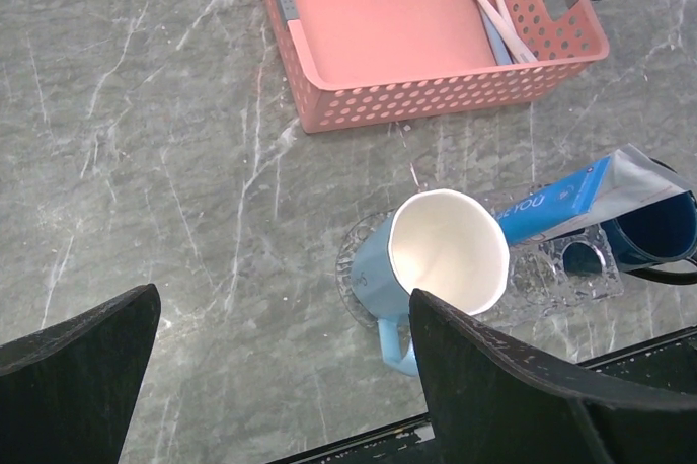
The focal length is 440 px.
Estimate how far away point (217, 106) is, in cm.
39.6
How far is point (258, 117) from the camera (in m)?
0.401
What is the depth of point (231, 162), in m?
0.384
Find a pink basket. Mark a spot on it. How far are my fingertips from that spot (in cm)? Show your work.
Where the fingertips would meet: at (282, 297), depth ≈ 14.9 cm
Pink basket: at (389, 61), depth ≈ 44.4 cm
Forward = object depth − fingertip depth = 44.4 − 14.9 = 29.5 cm
Right of the fingertips ≈ 9.7 cm
Down from the fingertips ≈ -20.6 cm
Total distance = √(forward² + right² + down²) = √(29.5² + 9.7² + (-20.6)²) = 37.3 cm
